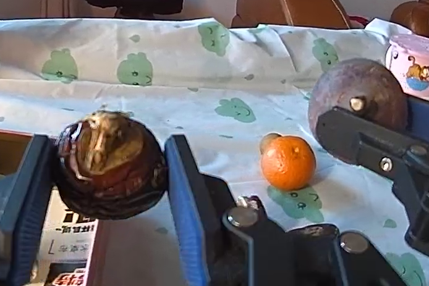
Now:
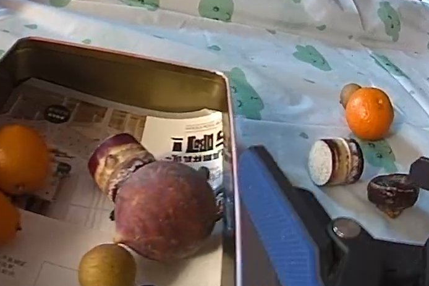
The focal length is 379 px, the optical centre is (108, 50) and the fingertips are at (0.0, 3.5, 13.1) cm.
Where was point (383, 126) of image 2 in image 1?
[304, 175]
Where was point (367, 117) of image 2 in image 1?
[282, 168]
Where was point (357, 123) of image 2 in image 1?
[272, 175]
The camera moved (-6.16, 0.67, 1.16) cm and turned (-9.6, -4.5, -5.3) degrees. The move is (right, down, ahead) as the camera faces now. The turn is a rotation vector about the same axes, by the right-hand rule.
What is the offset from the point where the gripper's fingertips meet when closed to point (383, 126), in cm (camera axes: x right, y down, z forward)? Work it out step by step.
Match in image 1: (304, 175)
Lens distortion: too large to triangulate
Depth ≈ 24.5 cm
Right of the camera ≈ 22.5 cm
Down from the camera ≈ 6.3 cm
Offset = (right, down, depth) − fingertips = (22.5, 6.3, 24.5) − (0.0, 3.5, 13.1) = (22.5, 2.8, 11.4) cm
Is that point where the fingertips would close? no
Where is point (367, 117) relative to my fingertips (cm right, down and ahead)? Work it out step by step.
Match in image 1: (282, 168)
Lens distortion: too large to triangulate
Depth ≈ 25.0 cm
Right of the camera ≈ 20.9 cm
Down from the camera ≈ 5.4 cm
Offset = (right, down, depth) − fingertips = (20.9, 5.4, 25.0) − (0.0, 3.5, 13.1) = (20.9, 1.9, 11.9) cm
Is that point where the fingertips would close? no
